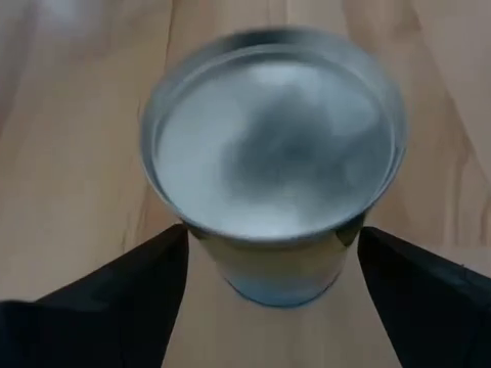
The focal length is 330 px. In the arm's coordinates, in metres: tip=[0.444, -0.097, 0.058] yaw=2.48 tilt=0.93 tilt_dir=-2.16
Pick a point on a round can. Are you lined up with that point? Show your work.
Round can: pixel (274, 128)
Where the gripper would land if lowered straight down: (281, 245)
Offset right in the picture ≈ 0.001 m
Offset up in the picture ≈ 0.018 m
Picture right, in the arm's axes = (cos(yaw), sin(yaw)) = (cos(2.48), sin(2.48)) = (-0.789, 0.614)
Picture up, in the arm's axes = (-sin(yaw), cos(yaw)) = (-0.614, -0.789)
Move = offset right × picture right + offset up × picture up = 0.001 × (-0.789, 0.614) + 0.018 × (-0.614, -0.789) = (-0.012, -0.014) m
Target = tip + move = (0.444, -0.097) + (-0.012, -0.014) = (0.432, -0.111) m
Distance to move = √((-0.012)² + (-0.014)²) = 0.018 m
Lined up (within 0.02 m)? 0.018 < 0.02, so yes
